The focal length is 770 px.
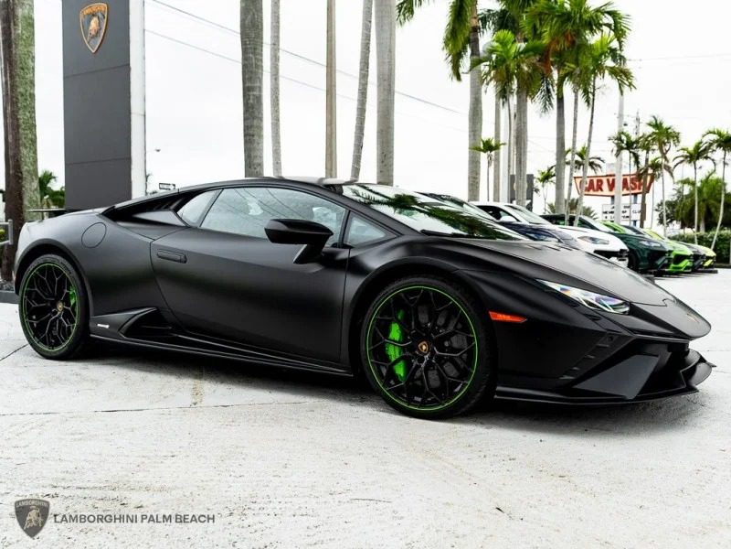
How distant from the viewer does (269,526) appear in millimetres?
2496

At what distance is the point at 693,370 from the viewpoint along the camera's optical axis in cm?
384

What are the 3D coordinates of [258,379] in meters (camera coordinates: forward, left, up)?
(4.78, 0.67, -0.65)

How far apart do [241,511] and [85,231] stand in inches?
123

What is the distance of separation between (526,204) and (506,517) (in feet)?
86.2

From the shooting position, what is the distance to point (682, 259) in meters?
18.0

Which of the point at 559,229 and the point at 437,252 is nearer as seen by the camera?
the point at 437,252

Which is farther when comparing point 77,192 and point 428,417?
point 77,192

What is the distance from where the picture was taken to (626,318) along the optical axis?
11.5ft

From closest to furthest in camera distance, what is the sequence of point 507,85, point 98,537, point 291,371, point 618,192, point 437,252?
1. point 98,537
2. point 437,252
3. point 291,371
4. point 507,85
5. point 618,192

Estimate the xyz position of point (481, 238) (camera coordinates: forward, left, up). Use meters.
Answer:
(4.11, -0.62, 0.19)

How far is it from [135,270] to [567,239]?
9367 mm

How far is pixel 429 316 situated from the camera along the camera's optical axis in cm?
375

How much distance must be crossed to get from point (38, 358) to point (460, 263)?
10.8ft

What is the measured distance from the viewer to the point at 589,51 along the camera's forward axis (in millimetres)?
23203

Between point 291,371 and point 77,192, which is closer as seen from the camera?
point 291,371

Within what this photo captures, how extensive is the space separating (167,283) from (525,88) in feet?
75.2

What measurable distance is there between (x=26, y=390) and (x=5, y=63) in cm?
968

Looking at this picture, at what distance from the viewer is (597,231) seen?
15.3 metres

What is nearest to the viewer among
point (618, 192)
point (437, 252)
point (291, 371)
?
point (437, 252)

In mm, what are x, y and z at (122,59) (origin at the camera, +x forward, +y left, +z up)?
(11141, 3509, 3112)

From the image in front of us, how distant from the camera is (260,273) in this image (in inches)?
167

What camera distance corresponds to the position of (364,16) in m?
18.4
